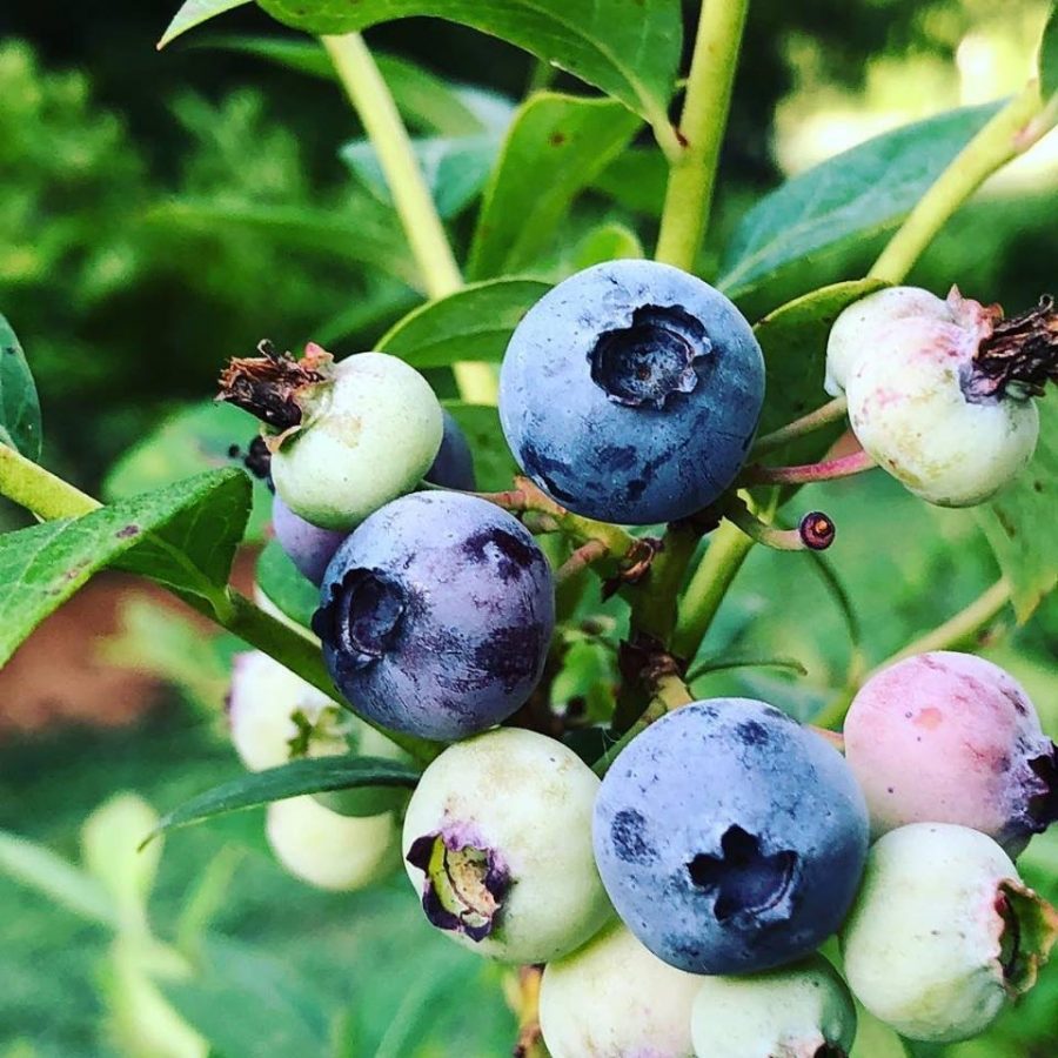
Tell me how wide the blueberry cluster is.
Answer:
2 in.
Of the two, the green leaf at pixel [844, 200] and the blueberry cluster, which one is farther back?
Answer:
The green leaf.
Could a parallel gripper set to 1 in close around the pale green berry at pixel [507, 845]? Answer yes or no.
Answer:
Yes.
